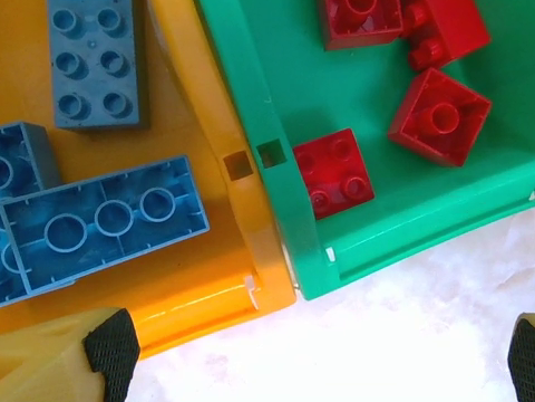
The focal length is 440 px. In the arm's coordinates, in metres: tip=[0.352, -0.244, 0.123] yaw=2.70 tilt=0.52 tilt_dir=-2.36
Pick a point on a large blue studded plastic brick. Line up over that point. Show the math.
Large blue studded plastic brick: pixel (94, 15)
Where the gripper would land: (289, 279)
Gap right in the picture ≈ -0.073 m
Gap up in the picture ≈ 0.097 m
Picture right, in the arm's axes = (cos(yaw), sin(yaw)) = (cos(2.70), sin(2.70)) = (-0.904, 0.427)
Picture up, in the arm's axes = (-sin(yaw), cos(yaw)) = (-0.427, -0.904)
Move = gap right · picture right + gap up · picture up = -0.073 · (-0.904, 0.427) + 0.097 · (-0.427, -0.904) = (0.025, -0.119) m
Target = tip + move = (0.352, -0.244) + (0.025, -0.119) = (0.377, -0.363) m
Length of the move = √(0.025² + (-0.119)²) = 0.122 m
Lined up to begin with (within 0.02 m)? 0.122 ≥ 0.02, so no
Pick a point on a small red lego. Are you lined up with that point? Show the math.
Small red lego: pixel (445, 28)
Where the gripper would land: (289, 279)
Gap right in the picture ≈ 0.064 m
Gap up in the picture ≈ 0.096 m
Picture right, in the arm's axes = (cos(yaw), sin(yaw)) = (cos(2.70), sin(2.70)) = (-0.904, 0.427)
Picture up, in the arm's axes = (-sin(yaw), cos(yaw)) = (-0.427, -0.904)
Move = gap right · picture right + gap up · picture up = 0.064 · (-0.904, 0.427) + 0.096 · (-0.427, -0.904) = (-0.099, -0.059) m
Target = tip + move = (0.352, -0.244) + (-0.099, -0.059) = (0.253, -0.303) m
Length of the move = √((-0.099)² + (-0.059)²) = 0.115 m
Lined up (within 0.02 m)? 0.115 ≥ 0.02, so no
